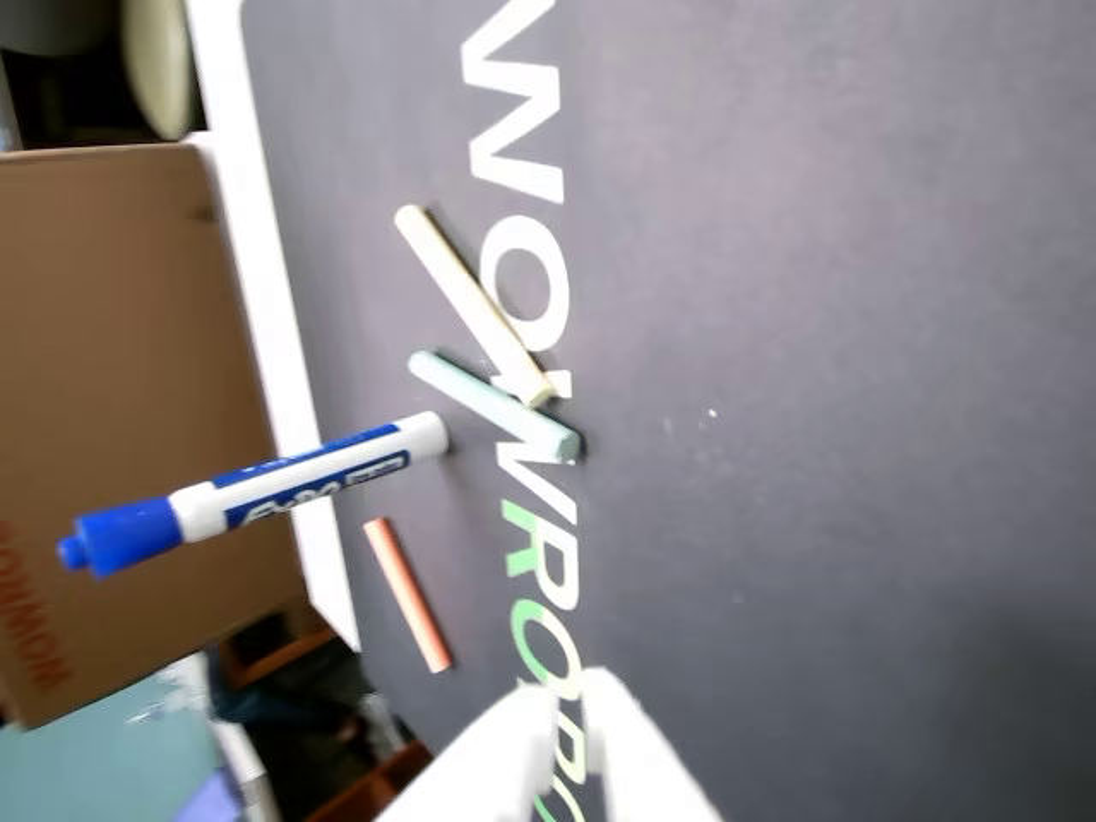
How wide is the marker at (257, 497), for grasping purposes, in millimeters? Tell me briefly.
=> About 17 mm across.
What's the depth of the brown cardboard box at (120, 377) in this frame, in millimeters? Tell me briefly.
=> About 439 mm.
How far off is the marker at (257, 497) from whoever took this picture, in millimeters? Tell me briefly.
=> 189 mm from the camera.
